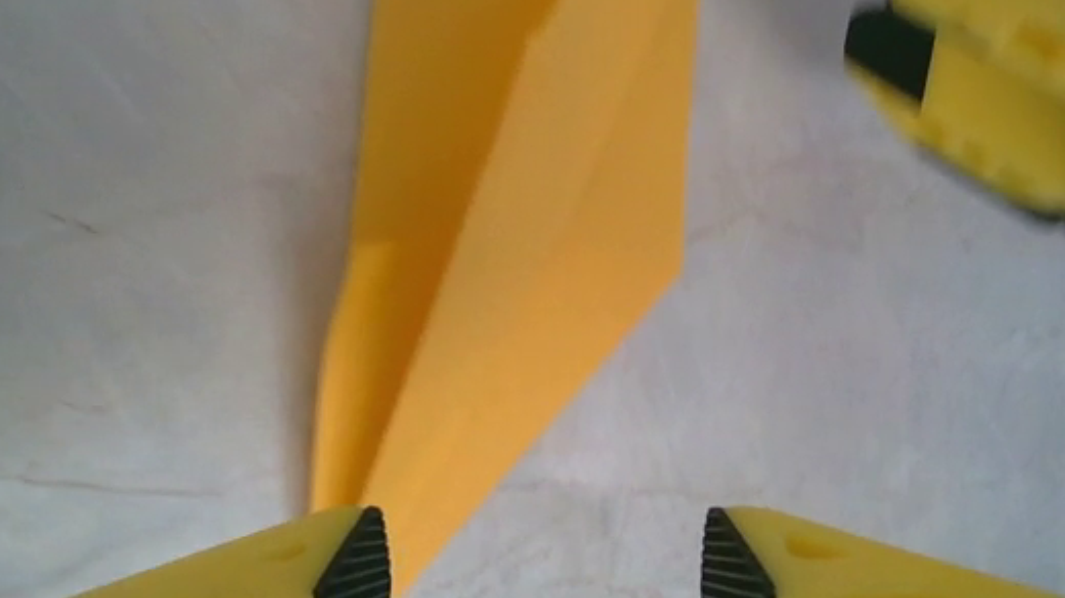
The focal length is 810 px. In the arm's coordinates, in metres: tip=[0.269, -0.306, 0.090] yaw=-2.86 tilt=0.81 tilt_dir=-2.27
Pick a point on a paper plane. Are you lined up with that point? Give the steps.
Paper plane: pixel (531, 203)
Where the gripper would land if lowered straight down: (281, 425)
Gap right in the picture ~ 0.056 m
Gap up in the picture ~ 0.041 m
Picture right, in the arm's axes = (cos(yaw), sin(yaw)) = (cos(-2.86), sin(-2.86)) = (-0.961, -0.278)
Picture up, in the arm's axes = (-sin(yaw), cos(yaw)) = (0.278, -0.961)
Move = gap right * picture right + gap up * picture up = 0.056 * (-0.961, -0.278) + 0.041 * (0.278, -0.961) = (-0.042, -0.055) m
New position = tip + move = (0.269, -0.306) + (-0.042, -0.055) = (0.227, -0.361) m
Length of the move = sqrt((-0.042)**2 + (-0.055)**2) = 0.069 m
Lined up (within 0.02 m)? 0.069 >= 0.02, so no
